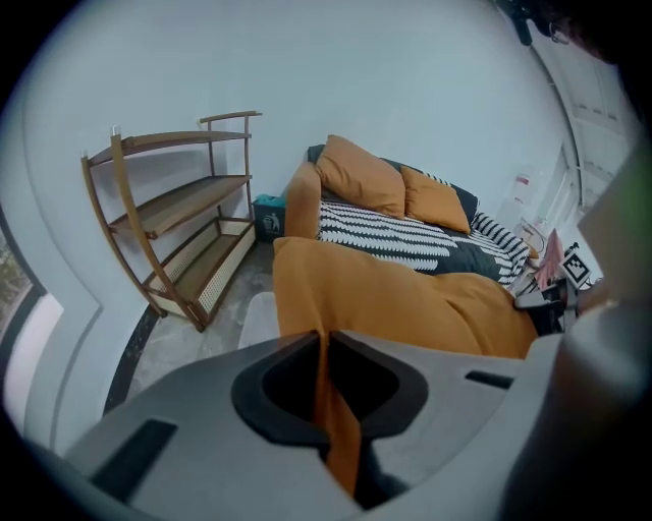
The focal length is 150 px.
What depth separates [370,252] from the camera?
1.644ft

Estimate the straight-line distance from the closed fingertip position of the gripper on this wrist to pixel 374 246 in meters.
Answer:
0.440

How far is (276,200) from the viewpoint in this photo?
918 millimetres

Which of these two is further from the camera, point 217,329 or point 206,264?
point 206,264

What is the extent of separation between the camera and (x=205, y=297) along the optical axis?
0.487 meters

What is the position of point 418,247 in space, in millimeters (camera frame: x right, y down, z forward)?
(367, -35, 545)

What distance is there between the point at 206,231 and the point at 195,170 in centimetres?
36.4

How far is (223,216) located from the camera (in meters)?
0.904

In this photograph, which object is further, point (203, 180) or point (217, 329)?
point (203, 180)

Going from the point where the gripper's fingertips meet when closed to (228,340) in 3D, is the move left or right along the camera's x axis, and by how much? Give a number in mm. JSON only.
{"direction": "left", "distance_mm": 382}

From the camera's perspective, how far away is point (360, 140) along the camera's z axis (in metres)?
0.806

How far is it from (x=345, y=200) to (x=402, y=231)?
31.2 centimetres

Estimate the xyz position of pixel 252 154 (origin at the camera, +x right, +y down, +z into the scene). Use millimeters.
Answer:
(-448, -641, 800)

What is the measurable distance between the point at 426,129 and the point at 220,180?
52.12 inches

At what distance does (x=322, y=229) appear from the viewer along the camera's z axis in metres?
0.509

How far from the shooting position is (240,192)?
0.832 m

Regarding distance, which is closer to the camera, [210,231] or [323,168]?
[323,168]

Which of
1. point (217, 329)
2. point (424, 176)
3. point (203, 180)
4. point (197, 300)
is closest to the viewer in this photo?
point (197, 300)

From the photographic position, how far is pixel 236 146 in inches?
28.83

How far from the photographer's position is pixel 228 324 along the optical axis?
1.808 feet

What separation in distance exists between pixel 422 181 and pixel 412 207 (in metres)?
0.228

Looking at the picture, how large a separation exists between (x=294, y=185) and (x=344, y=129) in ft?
2.345

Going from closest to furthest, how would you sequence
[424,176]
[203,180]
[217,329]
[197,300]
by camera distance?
[197,300] → [217,329] → [203,180] → [424,176]

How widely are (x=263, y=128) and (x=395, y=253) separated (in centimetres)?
98.8

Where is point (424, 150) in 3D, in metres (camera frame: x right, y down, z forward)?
(0.700, -0.749, 0.832)

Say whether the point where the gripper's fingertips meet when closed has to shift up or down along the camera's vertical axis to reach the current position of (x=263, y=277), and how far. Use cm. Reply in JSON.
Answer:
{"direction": "down", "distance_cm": 5.7}

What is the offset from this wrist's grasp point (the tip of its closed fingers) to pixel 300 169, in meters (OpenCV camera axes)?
(-0.107, -0.411, 0.463)
